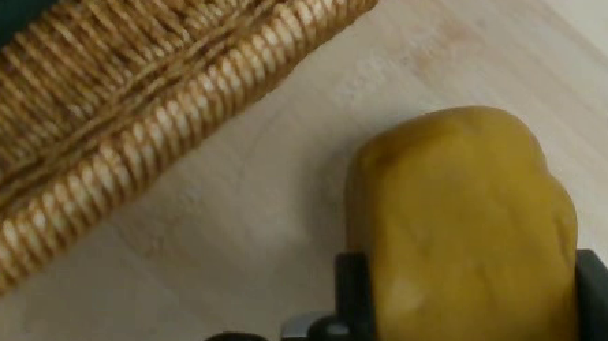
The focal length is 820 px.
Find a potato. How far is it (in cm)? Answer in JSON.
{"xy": [469, 243], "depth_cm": 17.8}
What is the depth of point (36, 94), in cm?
23.3
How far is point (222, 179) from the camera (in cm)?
24.0
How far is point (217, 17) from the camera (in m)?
0.242
